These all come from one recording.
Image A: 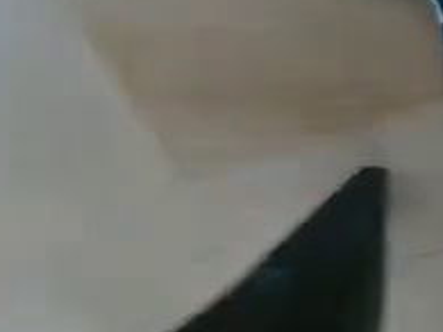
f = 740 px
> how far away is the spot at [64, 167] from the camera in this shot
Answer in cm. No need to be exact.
about 11 centimetres
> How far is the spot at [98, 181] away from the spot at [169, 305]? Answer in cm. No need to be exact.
about 3 centimetres
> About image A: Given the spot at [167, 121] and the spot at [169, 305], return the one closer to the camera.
the spot at [167, 121]
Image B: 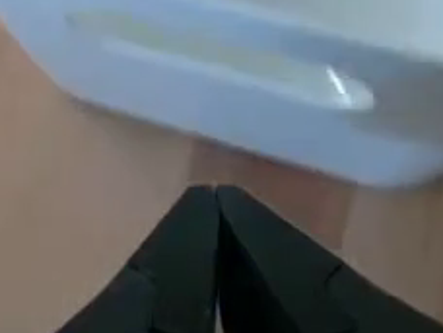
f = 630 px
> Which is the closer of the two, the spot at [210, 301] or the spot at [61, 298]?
the spot at [210, 301]
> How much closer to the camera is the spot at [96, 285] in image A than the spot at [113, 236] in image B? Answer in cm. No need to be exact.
4 centimetres
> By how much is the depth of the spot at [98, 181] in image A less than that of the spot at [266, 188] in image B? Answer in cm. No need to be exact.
6 centimetres
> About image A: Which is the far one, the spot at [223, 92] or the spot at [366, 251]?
the spot at [223, 92]
